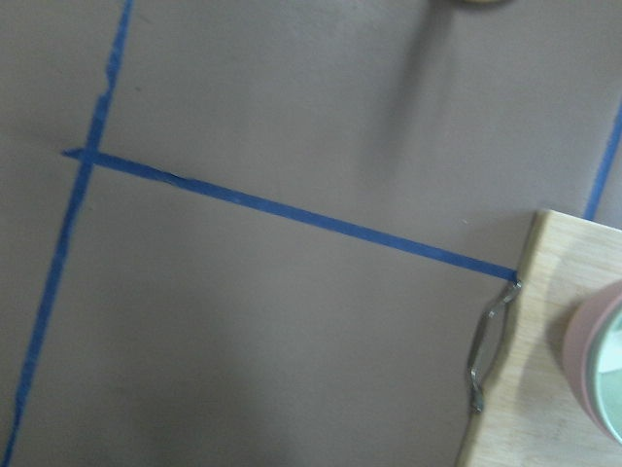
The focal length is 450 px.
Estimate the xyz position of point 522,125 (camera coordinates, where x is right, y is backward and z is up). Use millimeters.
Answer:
(170, -363, 86)

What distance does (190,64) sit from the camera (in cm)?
33.3

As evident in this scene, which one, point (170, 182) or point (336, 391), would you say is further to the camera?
point (336, 391)

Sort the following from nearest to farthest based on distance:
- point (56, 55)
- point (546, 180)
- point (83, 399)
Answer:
point (56, 55)
point (83, 399)
point (546, 180)

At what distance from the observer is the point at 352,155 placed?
0.351m

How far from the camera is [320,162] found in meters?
0.349

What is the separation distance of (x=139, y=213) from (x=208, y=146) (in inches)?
2.85

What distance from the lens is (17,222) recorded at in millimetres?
330

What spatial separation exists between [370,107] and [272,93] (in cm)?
7.6

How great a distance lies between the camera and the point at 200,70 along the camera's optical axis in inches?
13.15

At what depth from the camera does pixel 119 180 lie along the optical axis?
1.099 ft

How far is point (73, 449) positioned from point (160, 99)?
27.7 centimetres

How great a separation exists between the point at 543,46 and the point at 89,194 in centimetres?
37.1

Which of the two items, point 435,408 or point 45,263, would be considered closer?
point 45,263

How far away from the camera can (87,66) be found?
12.82 inches

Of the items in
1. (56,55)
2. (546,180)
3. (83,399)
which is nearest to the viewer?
(56,55)

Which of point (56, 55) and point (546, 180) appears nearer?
point (56, 55)

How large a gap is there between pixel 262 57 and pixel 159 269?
17.9 centimetres

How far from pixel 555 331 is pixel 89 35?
1.398 feet

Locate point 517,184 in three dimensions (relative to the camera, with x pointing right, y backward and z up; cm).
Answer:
(16.7, -36.6, 3.9)

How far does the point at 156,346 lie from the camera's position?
1.143 feet

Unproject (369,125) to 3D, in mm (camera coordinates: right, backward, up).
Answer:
(45, -350, 83)

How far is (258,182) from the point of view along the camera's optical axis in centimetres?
34.5
